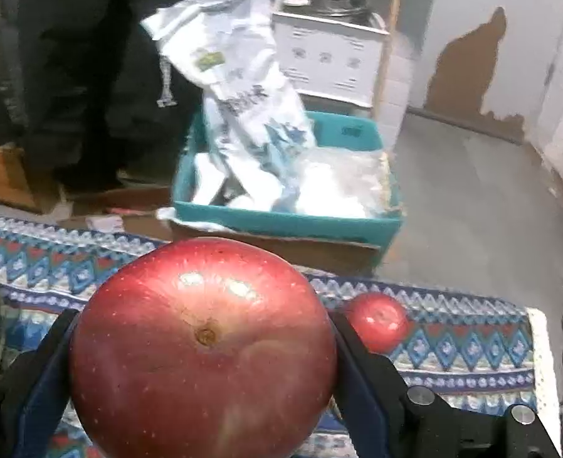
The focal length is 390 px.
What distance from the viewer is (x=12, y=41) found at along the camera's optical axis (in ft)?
1.517

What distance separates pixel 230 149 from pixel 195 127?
10.2 centimetres

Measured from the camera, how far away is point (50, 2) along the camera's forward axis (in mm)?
417

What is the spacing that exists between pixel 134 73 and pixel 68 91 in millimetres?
121

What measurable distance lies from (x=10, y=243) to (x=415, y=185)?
117.5cm

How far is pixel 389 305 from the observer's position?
378 millimetres

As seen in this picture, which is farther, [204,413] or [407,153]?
[407,153]

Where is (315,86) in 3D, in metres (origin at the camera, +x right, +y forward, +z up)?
(0.074, 0.736, 0.280)

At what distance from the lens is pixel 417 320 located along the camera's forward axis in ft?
1.417

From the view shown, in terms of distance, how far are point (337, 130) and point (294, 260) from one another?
28.7cm

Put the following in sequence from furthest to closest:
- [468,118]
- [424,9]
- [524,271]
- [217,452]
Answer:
[468,118]
[524,271]
[424,9]
[217,452]

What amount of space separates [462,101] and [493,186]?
0.440 metres

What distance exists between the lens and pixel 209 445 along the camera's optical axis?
7.2 cm

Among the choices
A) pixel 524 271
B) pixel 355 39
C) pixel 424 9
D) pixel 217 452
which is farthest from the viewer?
pixel 524 271

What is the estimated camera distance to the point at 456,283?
3.233 ft

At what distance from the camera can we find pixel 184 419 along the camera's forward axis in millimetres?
71

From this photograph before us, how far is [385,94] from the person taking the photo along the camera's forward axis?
108.2cm

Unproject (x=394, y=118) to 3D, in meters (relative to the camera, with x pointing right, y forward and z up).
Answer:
(0.361, 1.140, 0.335)

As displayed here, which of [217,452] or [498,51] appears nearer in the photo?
[217,452]

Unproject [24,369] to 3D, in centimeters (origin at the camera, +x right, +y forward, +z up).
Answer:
(-5.8, 7.1, -3.4)

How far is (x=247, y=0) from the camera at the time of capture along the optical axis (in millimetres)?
537

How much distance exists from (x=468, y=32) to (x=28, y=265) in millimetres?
1655
